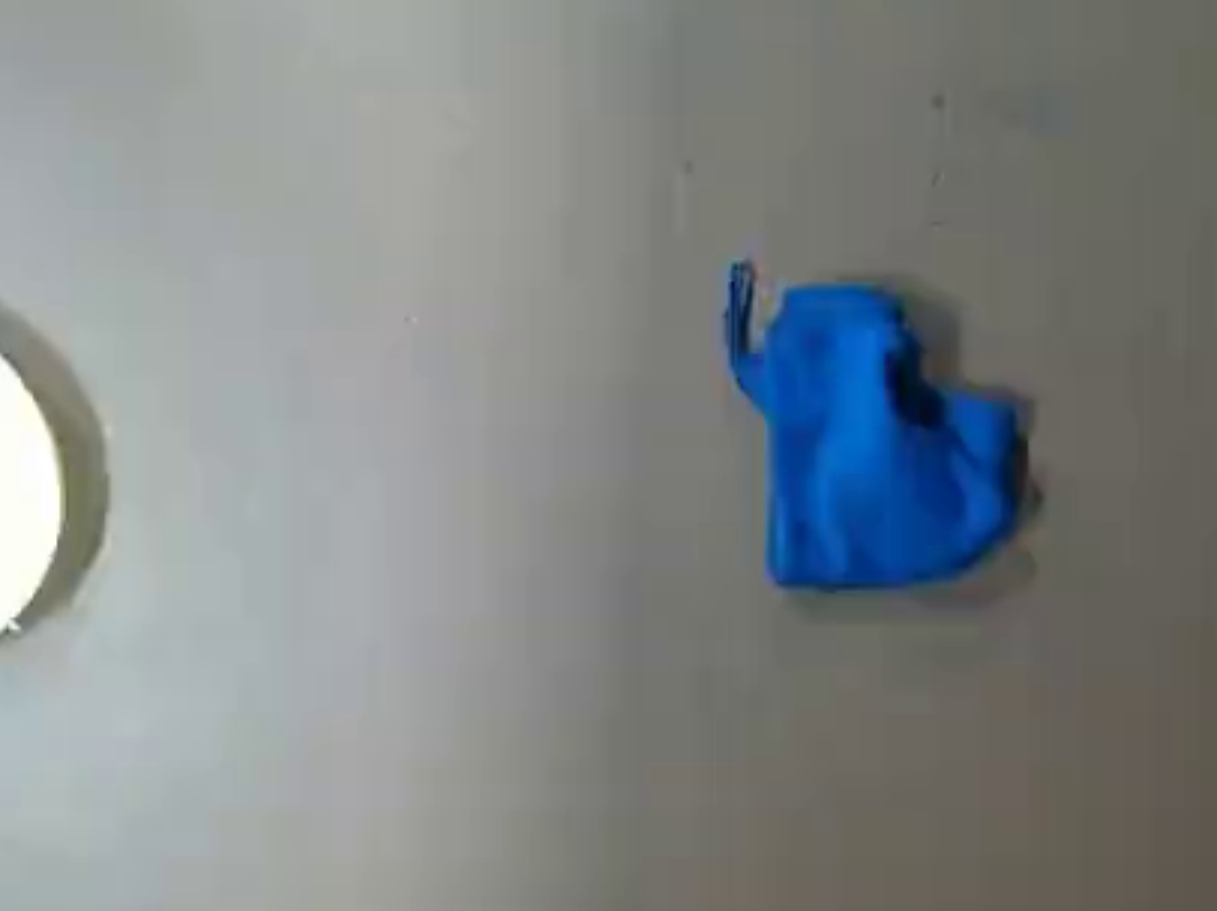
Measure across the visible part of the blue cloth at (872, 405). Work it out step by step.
Actual size ≈ 14.0 cm
Opposite edges: (872, 289), (872, 585)
Size in the image = 585 - 289 = 296 px
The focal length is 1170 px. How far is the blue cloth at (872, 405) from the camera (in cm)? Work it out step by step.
Distance from the camera = focal length · actual size / size in the image = 1170 · 14.0 / 296 = 55.3 cm
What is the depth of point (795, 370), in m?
0.546
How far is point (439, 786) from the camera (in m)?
0.604
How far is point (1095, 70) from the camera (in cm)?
54.3
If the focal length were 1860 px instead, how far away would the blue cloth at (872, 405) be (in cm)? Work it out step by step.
Distance from the camera = focal length · actual size / size in the image = 1860 · 14.0 / 296 = 88.0 cm
